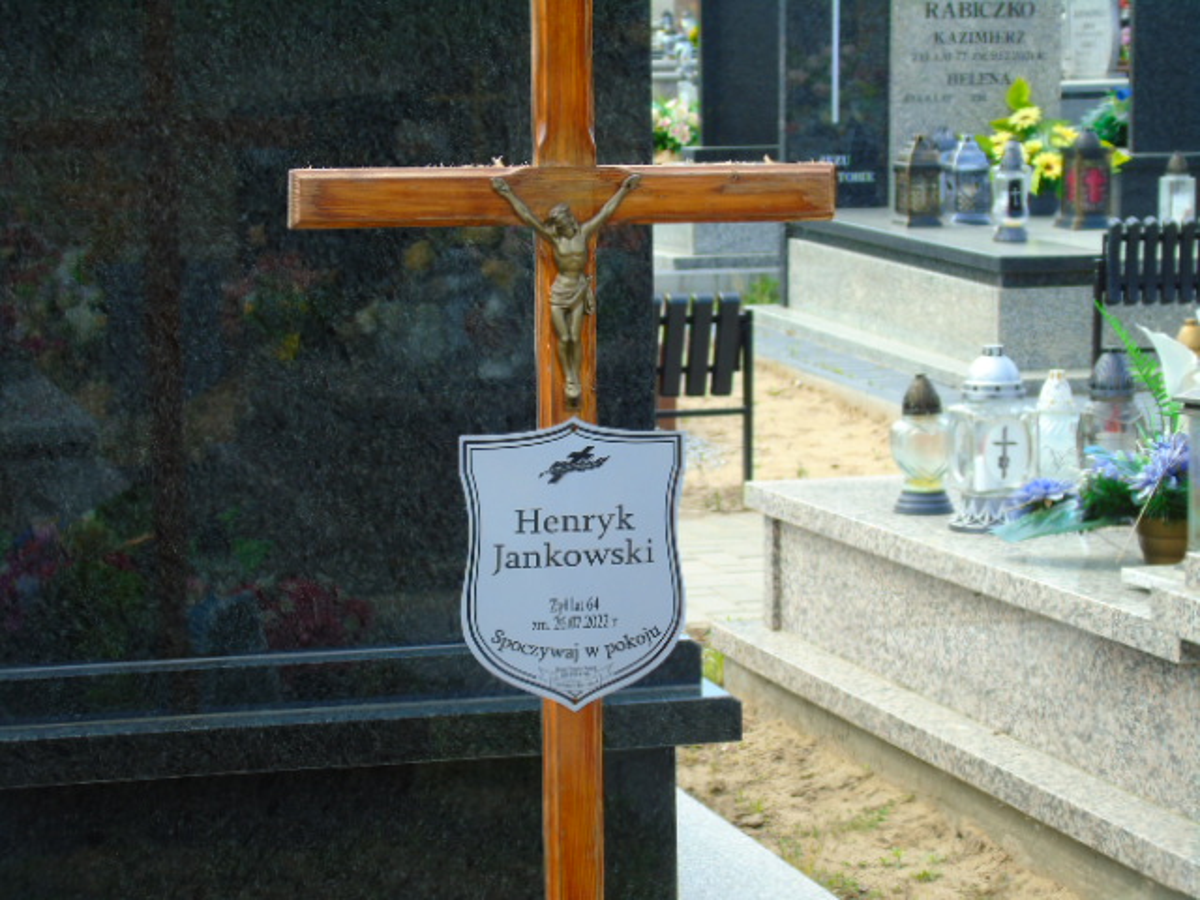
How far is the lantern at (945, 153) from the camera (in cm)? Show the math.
Edges: (939, 127), (951, 209)
Physical span: about 30.6 cm
Span in pixels = sqrt((951 - 939)^2 + (209 - 127)^2) = 83 px
Focal length: about 3250 px
Distance = focal length * physical span / span in pixels = 3250 * 30.6 / 83 = 1198.2 cm
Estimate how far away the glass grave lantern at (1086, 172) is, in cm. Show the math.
Edges: (1090, 129), (1078, 230)
Physical span: about 35.4 cm
Span in pixels = sqrt((1090 - 1078)^2 + (230 - 129)^2) = 102 px
Distance = focal length * physical span / span in pixels = 3250 * 35.4 / 102 = 1127.9 cm
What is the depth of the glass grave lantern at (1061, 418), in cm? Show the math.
Edges: (1057, 369), (1060, 479)
Physical span: about 20.2 cm
Span in pixels = sqrt((1060 - 1057)^2 + (479 - 369)^2) = 110 px
Distance = focal length * physical span / span in pixels = 3250 * 20.2 / 110 = 596.8 cm
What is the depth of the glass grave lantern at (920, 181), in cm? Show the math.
Edges: (918, 134), (918, 227)
Physical span: about 32.8 cm
Span in pixels = 227 - 134 = 93 px
Distance = focal length * physical span / span in pixels = 3250 * 32.8 / 93 = 1146.2 cm
